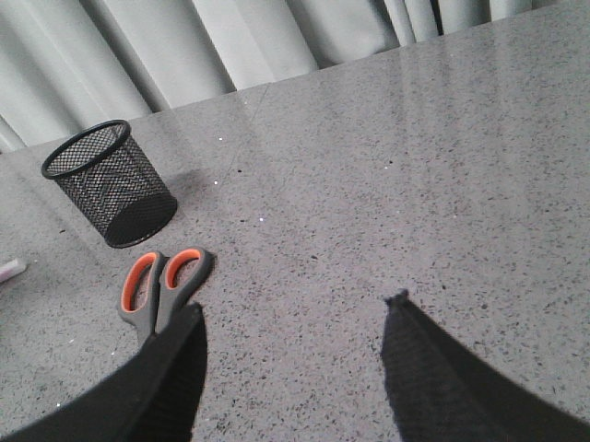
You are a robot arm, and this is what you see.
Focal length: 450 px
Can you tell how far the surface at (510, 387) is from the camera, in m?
Approximately 0.074 m

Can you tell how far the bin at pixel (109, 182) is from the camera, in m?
Approximately 0.419 m

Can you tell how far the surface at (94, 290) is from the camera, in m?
Approximately 0.416 m

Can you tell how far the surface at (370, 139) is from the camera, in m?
Approximately 0.444 m

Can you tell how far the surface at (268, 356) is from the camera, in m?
Approximately 0.290 m

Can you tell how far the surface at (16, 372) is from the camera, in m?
Approximately 0.367 m

